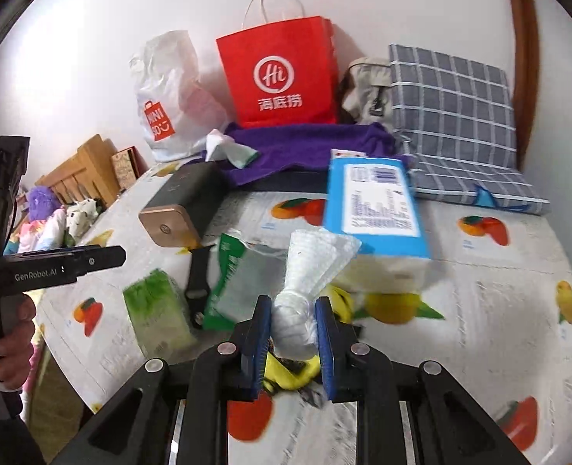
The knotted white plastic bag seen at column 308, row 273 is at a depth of 12.3 centimeters.
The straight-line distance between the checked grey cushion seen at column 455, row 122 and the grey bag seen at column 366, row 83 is 18.9 centimeters.
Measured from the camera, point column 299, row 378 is 13.9 centimeters away.
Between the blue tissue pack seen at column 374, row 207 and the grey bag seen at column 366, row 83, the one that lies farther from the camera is the grey bag.
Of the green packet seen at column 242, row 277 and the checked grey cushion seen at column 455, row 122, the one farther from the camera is the checked grey cushion.
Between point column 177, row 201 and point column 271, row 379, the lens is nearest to point column 271, row 379.
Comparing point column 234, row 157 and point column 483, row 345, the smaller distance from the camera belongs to point column 483, row 345.
